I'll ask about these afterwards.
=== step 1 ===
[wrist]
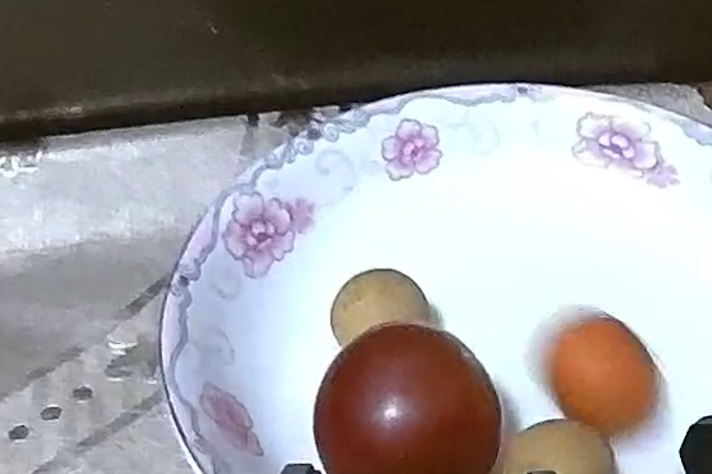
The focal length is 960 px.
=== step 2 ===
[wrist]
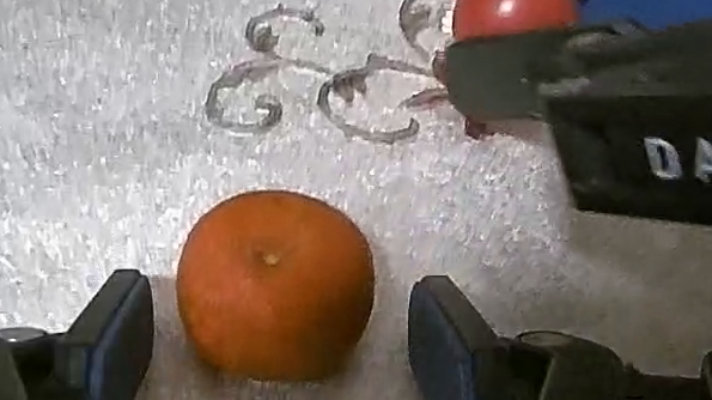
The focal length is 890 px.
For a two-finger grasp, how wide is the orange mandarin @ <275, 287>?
Around 3.4 cm.
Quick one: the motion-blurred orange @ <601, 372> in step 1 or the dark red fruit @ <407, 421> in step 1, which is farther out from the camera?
The motion-blurred orange.
